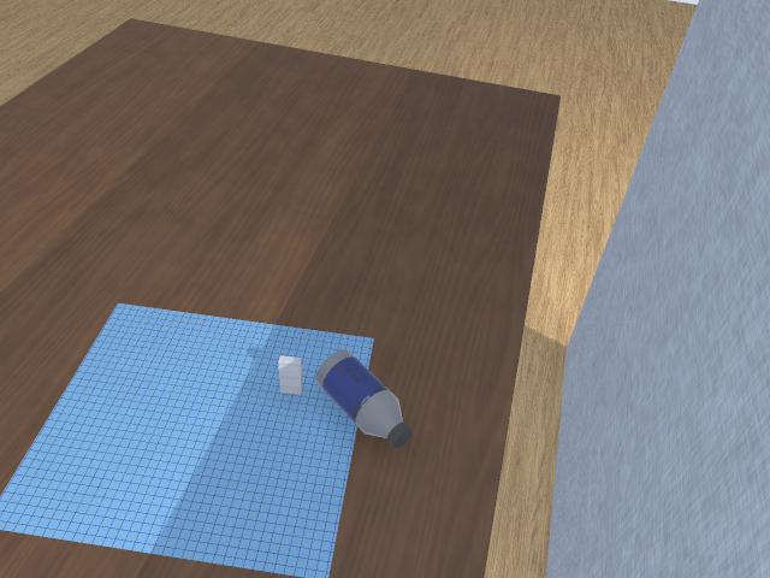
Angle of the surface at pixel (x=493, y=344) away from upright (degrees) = 90
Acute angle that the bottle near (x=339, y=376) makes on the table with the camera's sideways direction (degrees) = 50
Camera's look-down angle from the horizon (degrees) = 43
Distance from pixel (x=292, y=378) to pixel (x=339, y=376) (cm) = 7
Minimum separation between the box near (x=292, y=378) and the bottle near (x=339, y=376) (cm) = 2
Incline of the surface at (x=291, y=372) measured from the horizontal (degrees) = 90
